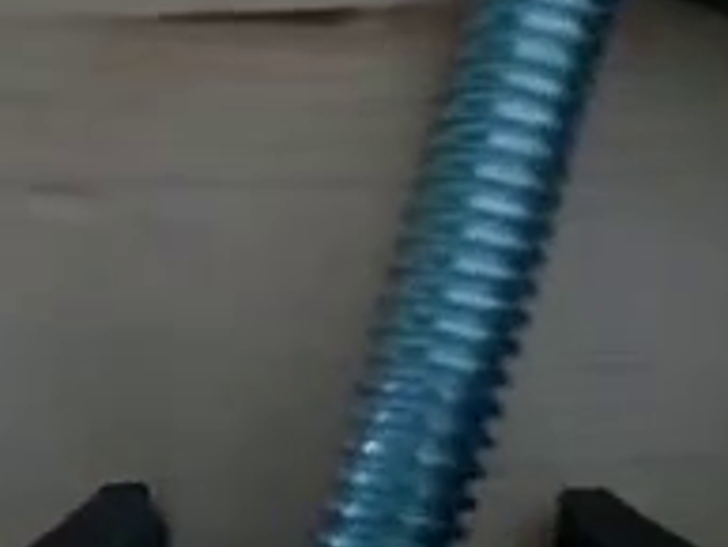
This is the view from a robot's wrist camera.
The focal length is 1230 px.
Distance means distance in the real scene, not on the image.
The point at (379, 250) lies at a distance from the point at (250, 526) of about 0.026 m.
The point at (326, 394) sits 0.105 m from the camera.
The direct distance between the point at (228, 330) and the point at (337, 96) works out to 0.023 m.
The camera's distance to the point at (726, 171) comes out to 0.111 m.
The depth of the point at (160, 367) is 0.104 m.
